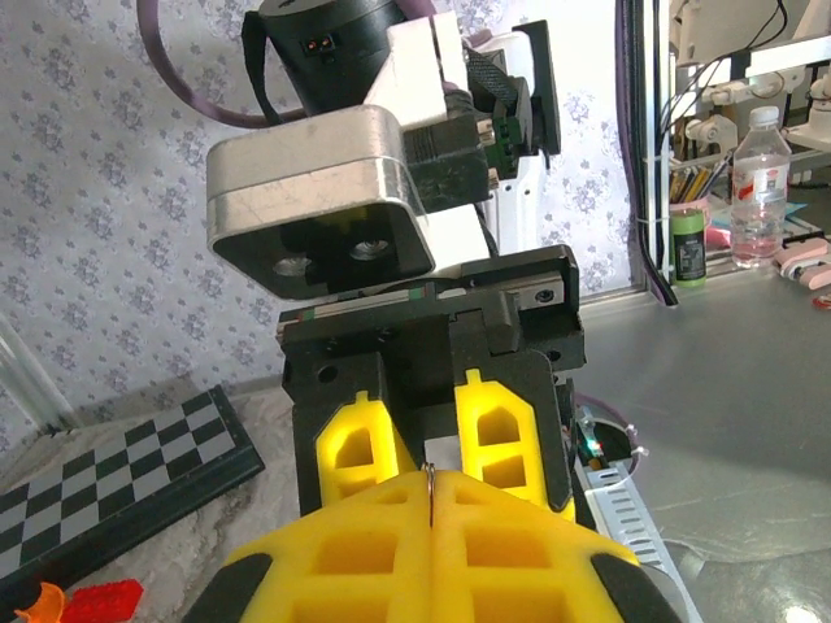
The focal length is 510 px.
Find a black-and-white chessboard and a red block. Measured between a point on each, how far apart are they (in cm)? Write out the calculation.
Black-and-white chessboard: at (94, 506), depth ≈ 58.0 cm
Red block: at (108, 602), depth ≈ 49.2 cm
Gap across the image ≈ 9.3 cm
Depth gap = 58.0 - 49.2 = 8.8 cm
Total distance = √(gap across the image² + depth gap²) = √(9.3² + 8.8²) = 12.8 cm
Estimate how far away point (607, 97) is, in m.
0.666
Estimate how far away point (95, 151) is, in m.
0.685
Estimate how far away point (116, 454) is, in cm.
65.8
